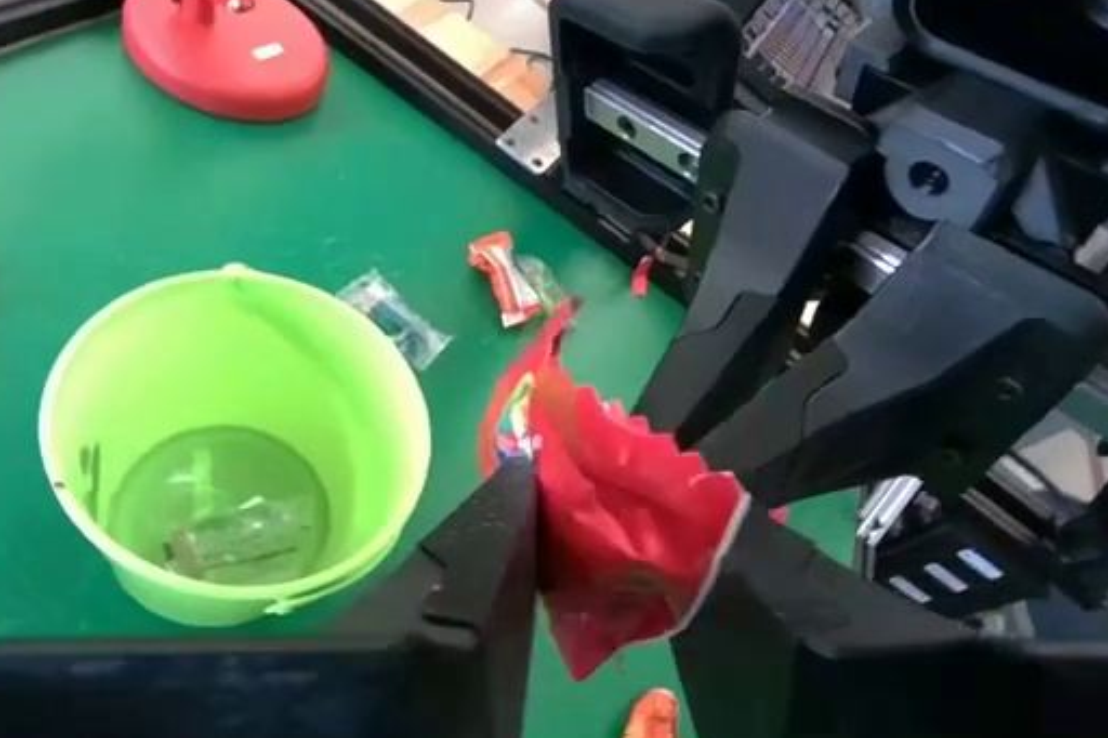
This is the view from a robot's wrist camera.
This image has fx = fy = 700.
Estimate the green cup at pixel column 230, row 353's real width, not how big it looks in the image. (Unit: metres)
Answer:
0.146
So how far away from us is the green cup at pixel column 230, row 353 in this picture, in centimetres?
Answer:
34.9
